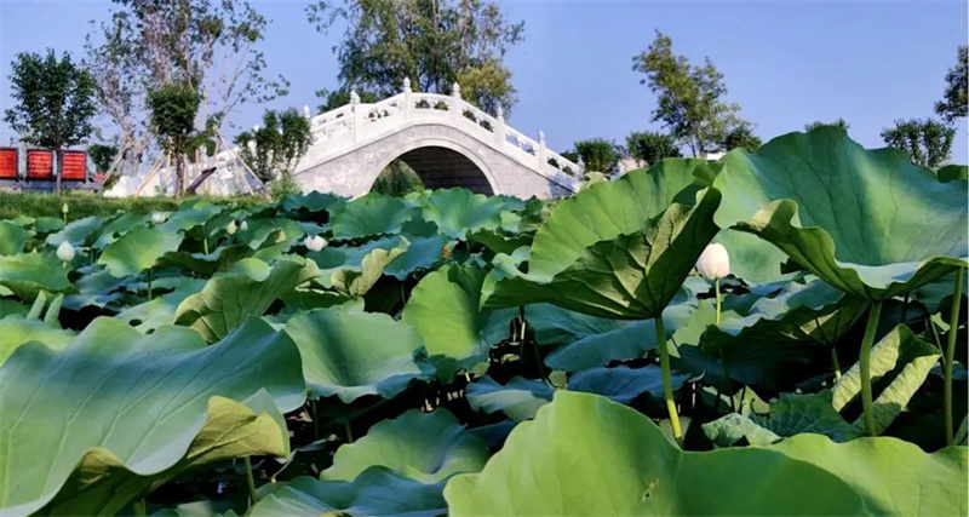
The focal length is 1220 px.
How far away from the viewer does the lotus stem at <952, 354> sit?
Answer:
238.2 centimeters
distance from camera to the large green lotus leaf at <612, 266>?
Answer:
239.1 centimeters
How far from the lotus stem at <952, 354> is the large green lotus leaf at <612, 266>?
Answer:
68.6 centimeters
